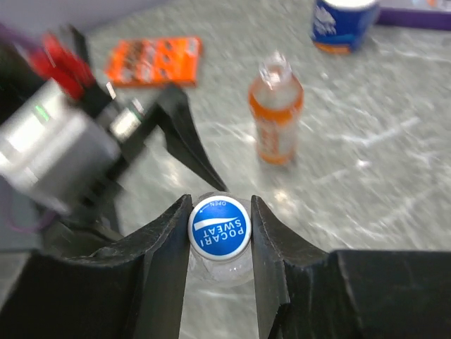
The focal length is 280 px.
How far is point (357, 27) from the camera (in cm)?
45.6
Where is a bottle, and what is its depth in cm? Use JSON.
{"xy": [276, 92], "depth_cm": 29.1}
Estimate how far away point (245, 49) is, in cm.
55.3
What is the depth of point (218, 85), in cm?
53.7
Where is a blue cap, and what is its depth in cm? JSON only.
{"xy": [220, 229], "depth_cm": 12.2}
